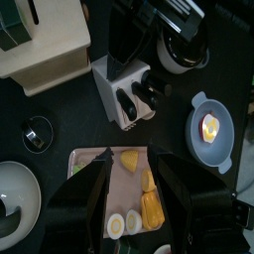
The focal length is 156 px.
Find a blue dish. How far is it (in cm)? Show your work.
Location: (209, 154)
Edge pixels: (185, 133), (233, 133)
Size in the image = 233 − 185 = 48 px
Actual size ≈ 13.5 cm
Depth = focal length × actual size ÷ size in the image = 156 × 13.5 ÷ 48 = 43.9 cm
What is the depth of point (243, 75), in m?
0.539
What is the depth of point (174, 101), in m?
0.458
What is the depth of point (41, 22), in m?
0.292
